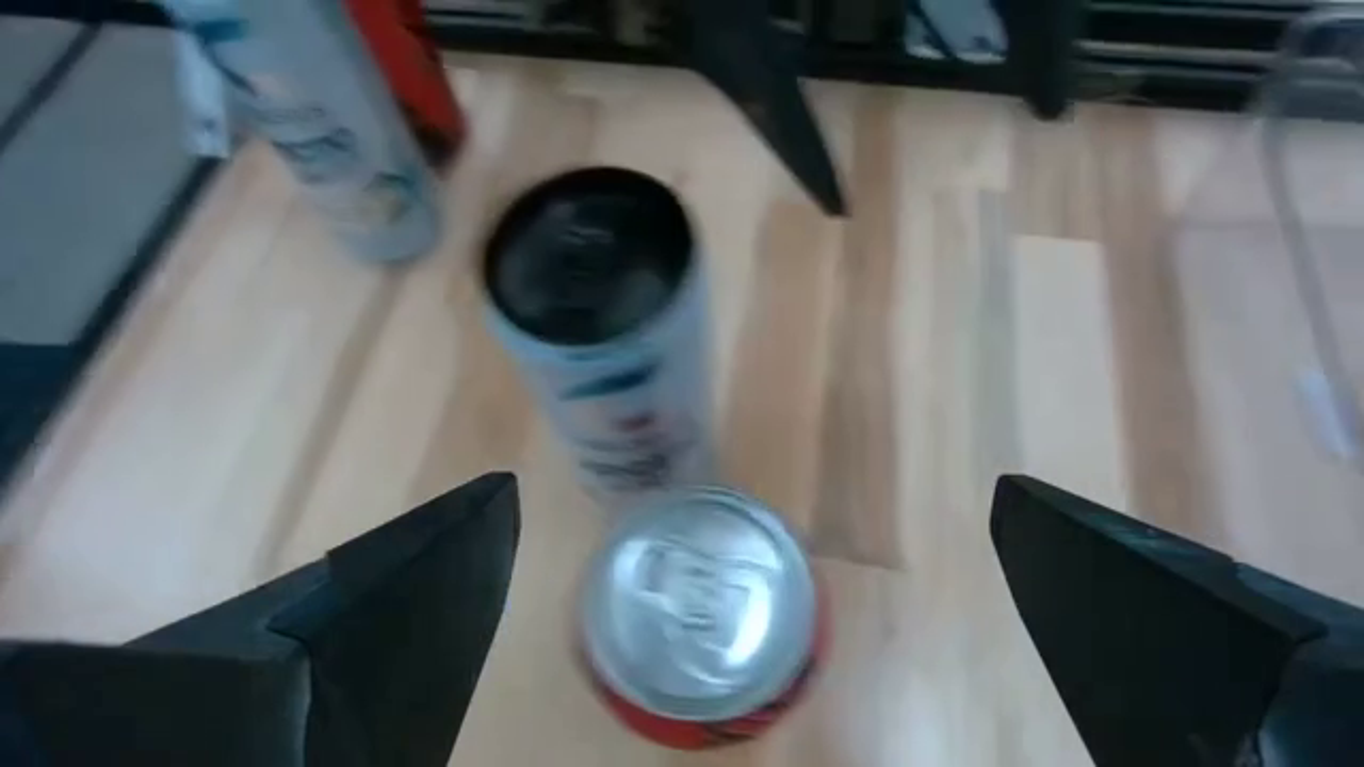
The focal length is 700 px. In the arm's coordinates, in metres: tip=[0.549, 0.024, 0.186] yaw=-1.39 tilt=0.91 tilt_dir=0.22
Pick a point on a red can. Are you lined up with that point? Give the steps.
Red can: at (700, 614)
Where the gripper would land if lowered straight down: (752, 604)
Offset right in the picture ≈ -0.013 m
Offset up in the picture ≈ -0.003 m
Picture right, in the arm's axes = (cos(yaw), sin(yaw)) = (cos(-1.39), sin(-1.39)) = (0.180, -0.984)
Picture up, in the arm's axes = (-sin(yaw), cos(yaw)) = (0.984, 0.180)
Move = offset right · picture right + offset up · picture up = -0.013 · (0.180, -0.984) + (-0.003) · (0.984, 0.180) = (-0.005, 0.012) m
Target = tip + move = (0.549, 0.024) + (-0.005, 0.012) = (0.544, 0.036) m
Distance to move = √((-0.005)² + 0.012²) = 0.013 m
Lined up (within 0.02 m)? 0.013 < 0.02, so yes
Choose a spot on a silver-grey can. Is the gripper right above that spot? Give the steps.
Silver-grey can: at (593, 320)
Where the gripper would land if lowered straight down: (752, 604)
Offset right in the picture ≈ -0.037 m
Offset up in the picture ≈ 0.059 m
Picture right, in the arm's axes = (cos(yaw), sin(yaw)) = (cos(-1.39), sin(-1.39)) = (0.180, -0.984)
Picture up, in the arm's axes = (-sin(yaw), cos(yaw)) = (0.984, 0.180)
Move = offset right · picture right + offset up · picture up = -0.037 · (0.180, -0.984) + 0.059 · (0.984, 0.180) = (0.051, 0.047) m
Target = tip + move = (0.549, 0.024) + (0.051, 0.047) = (0.600, 0.071) m
Distance to move = √(0.051² + 0.047²) = 0.069 m
Lined up (within 0.02 m)? 0.069 ≥ 0.02, so no
